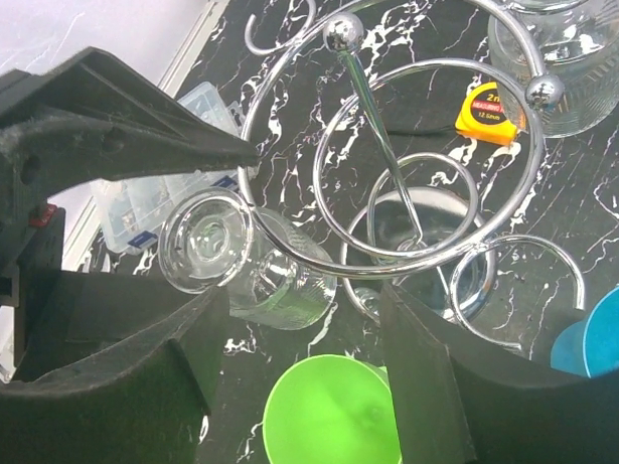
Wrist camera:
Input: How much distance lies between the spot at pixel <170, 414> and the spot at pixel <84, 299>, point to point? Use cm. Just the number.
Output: 14.2
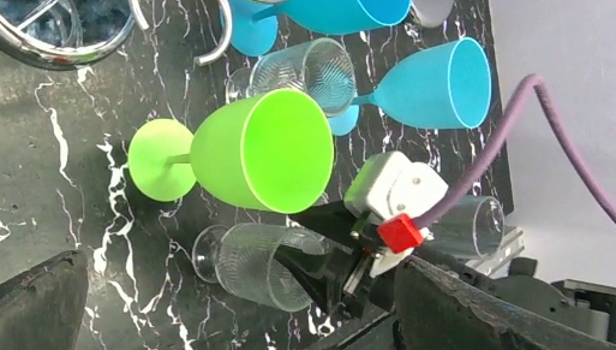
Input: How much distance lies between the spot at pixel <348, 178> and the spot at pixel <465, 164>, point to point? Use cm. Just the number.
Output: 28.2
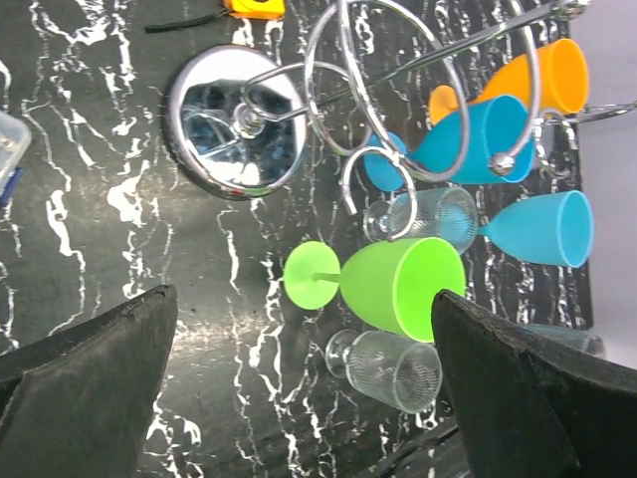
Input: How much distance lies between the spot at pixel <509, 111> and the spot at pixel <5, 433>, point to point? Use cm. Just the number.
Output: 45.9
